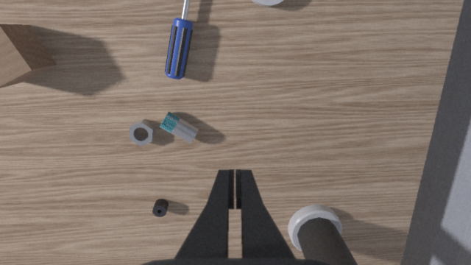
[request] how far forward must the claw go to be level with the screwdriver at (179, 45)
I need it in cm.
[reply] Around 25.7 centimetres forward.
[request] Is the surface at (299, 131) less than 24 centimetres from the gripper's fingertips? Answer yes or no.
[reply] no
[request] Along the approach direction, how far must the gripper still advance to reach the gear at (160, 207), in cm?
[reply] About 19.7 centimetres along the axis.
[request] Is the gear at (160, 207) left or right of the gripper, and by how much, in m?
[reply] Approximately 0.117 metres to the left.
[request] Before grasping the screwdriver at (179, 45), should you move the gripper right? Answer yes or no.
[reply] no
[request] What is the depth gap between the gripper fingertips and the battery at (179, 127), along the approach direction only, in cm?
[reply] Still 22.9 centimetres.
